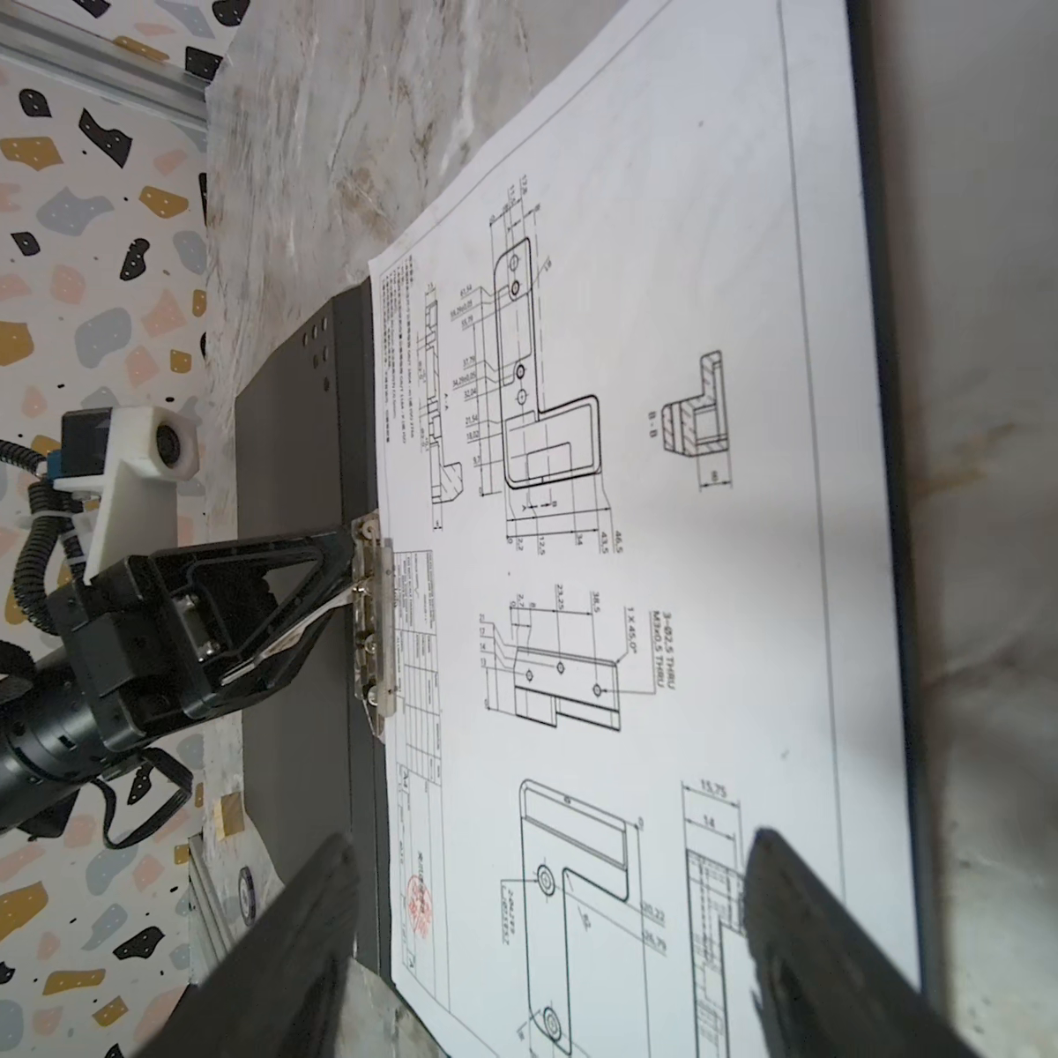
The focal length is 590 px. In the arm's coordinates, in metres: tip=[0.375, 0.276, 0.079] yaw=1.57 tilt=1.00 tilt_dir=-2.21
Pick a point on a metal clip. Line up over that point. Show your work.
Metal clip: at (377, 639)
Where the gripper would land: (744, 779)
Gap right in the image ≈ -0.179 m
Gap up in the image ≈ 0.012 m
Image right, in the arm's axes = (cos(yaw), sin(yaw)) = (cos(1.57), sin(1.57)) = (0.001, 1.000)
Image up, in the arm's axes = (-sin(yaw), cos(yaw)) = (-1.000, 0.001)
Move = gap right * image right + gap up * image up = -0.179 * (0.001, 1.000) + 0.012 * (-1.000, 0.001) = (-0.012, -0.179) m
Target = tip + move = (0.375, 0.276) + (-0.012, -0.179) = (0.363, 0.097) m
Length of the move = sqrt((-0.012)^2 + (-0.179)^2) = 0.179 m
Lined up before the move (within 0.02 m)? 0.179 >= 0.02, so no
